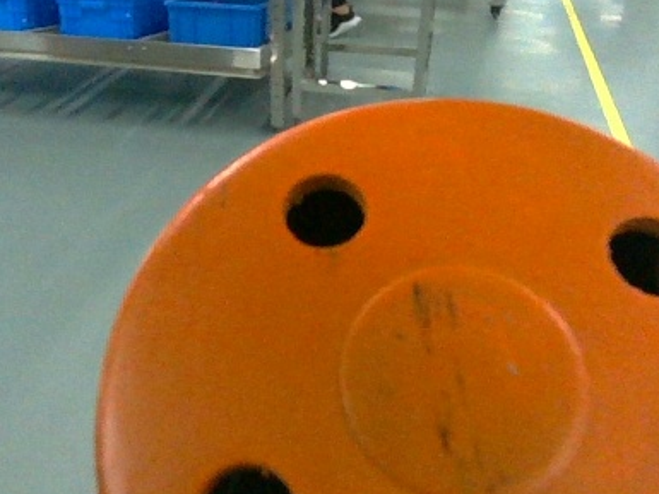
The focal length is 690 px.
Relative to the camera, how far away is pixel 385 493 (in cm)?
6.9

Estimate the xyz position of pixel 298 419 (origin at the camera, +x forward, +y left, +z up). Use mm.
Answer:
(72, 3, -18)

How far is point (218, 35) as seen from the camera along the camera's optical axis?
248.6 centimetres

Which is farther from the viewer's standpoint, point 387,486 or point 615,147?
point 615,147

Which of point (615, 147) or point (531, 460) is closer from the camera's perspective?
point (531, 460)

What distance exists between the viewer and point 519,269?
78mm

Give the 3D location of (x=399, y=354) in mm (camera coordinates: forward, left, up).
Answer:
(74, -7, -12)

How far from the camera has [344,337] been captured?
7.5 cm

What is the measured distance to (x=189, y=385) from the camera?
0.243ft

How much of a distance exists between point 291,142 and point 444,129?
0.063 feet

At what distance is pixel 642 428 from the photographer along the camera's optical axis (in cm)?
7.1

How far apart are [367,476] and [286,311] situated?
20mm

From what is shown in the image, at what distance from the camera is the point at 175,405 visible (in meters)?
0.073

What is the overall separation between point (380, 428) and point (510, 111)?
45mm

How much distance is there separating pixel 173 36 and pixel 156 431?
2617 mm

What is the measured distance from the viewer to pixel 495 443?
0.070 meters
